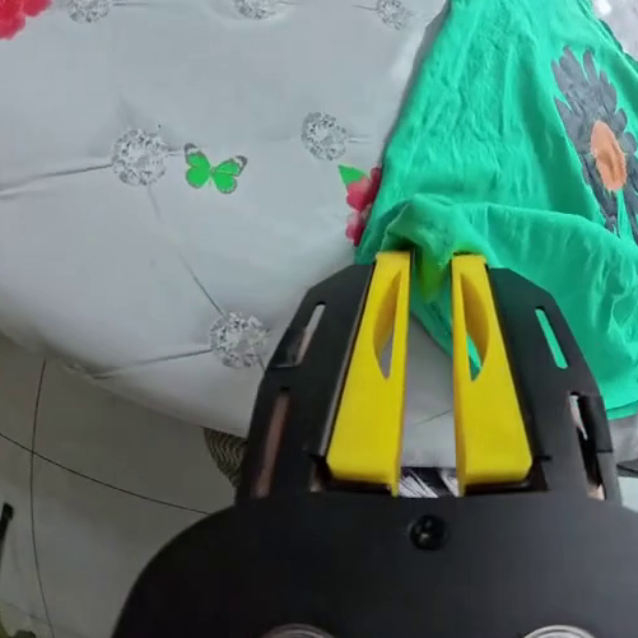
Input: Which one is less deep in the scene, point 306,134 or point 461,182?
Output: Point 306,134.
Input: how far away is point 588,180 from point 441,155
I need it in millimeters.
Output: 235 mm.
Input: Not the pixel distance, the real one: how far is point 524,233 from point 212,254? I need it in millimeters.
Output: 245 mm.
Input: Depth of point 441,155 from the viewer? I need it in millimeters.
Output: 246 mm.
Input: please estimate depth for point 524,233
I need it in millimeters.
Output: 264 mm.
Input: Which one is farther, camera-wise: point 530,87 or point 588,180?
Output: Point 588,180.
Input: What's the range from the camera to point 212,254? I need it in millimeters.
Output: 207 mm.
